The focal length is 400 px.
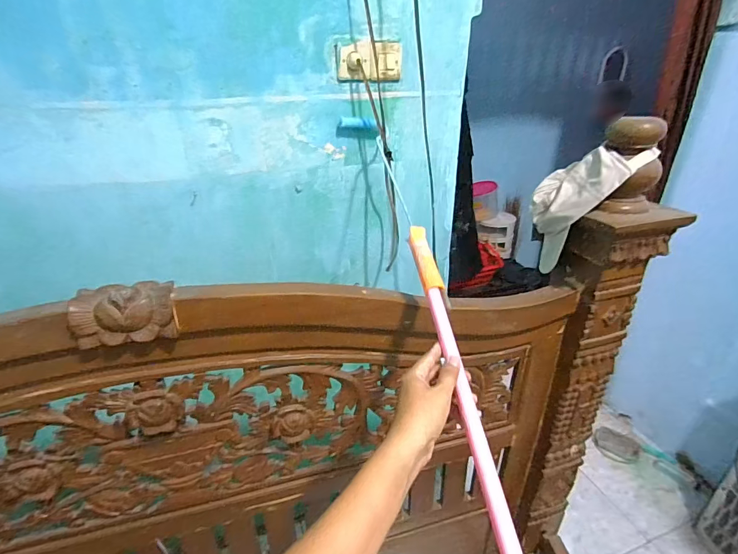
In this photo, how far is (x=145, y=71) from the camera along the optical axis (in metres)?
0.824

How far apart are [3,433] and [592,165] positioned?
40.35 inches

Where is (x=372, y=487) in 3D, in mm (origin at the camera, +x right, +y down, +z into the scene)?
(4, 205, 388)

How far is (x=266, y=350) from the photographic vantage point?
64.5 centimetres

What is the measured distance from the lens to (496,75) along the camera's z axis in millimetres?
2360

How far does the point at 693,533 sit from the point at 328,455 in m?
1.578

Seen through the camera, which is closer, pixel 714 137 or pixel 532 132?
pixel 714 137

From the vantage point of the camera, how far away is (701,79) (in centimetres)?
148.7

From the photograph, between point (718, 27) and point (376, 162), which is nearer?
point (376, 162)

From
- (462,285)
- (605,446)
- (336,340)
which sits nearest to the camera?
(336,340)

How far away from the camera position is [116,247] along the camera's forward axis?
0.991 m

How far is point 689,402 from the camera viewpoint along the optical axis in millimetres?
1772

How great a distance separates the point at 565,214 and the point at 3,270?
4.101 ft

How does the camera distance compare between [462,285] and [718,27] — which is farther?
[462,285]

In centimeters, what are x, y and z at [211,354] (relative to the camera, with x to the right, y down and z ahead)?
(-24.5, 12.0, 61.9)

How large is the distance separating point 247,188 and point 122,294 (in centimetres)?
51.6

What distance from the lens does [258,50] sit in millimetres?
866

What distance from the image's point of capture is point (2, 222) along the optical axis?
899 millimetres

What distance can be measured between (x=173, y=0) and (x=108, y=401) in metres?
0.758

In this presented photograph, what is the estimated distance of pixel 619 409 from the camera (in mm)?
2075

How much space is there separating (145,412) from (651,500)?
77.50 inches

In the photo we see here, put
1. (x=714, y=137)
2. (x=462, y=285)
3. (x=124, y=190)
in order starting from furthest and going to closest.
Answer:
(x=462, y=285), (x=714, y=137), (x=124, y=190)

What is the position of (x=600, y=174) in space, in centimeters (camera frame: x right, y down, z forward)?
(38.5, -17.1, 66.1)
